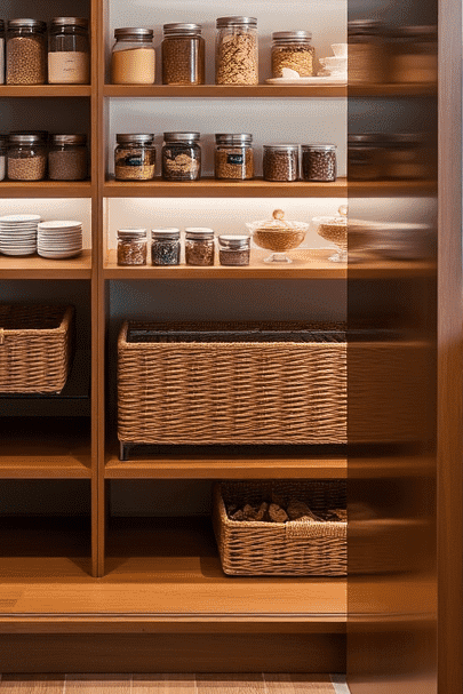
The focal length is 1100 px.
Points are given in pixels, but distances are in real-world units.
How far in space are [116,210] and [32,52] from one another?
554 mm

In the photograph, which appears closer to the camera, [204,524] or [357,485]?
[357,485]

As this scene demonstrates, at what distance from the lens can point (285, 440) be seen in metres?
2.72

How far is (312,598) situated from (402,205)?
43.8 inches

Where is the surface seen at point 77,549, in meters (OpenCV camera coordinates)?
(-0.38, 0.49, 2.81)

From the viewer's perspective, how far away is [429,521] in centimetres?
174

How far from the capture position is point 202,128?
2912mm

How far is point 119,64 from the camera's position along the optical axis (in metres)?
2.63

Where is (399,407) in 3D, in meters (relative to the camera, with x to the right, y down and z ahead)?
(0.28, 0.09, 1.89)

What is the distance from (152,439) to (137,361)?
0.61 feet

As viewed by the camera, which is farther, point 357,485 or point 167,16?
point 167,16

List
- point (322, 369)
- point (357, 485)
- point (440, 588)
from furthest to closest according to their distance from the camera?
point (322, 369)
point (357, 485)
point (440, 588)

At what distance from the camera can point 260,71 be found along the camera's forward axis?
9.60 ft

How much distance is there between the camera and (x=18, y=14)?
280 cm

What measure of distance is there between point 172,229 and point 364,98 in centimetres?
89

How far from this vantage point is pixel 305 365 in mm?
2698

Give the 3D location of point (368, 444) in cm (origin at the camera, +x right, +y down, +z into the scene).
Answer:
(25, 18, 216)

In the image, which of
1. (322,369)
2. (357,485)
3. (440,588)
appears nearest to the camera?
(440,588)

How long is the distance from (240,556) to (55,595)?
0.43 m

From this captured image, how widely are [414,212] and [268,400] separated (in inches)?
40.7

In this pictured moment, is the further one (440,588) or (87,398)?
(87,398)

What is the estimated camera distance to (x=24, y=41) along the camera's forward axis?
2.57 meters

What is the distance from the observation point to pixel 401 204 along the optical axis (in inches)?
71.4
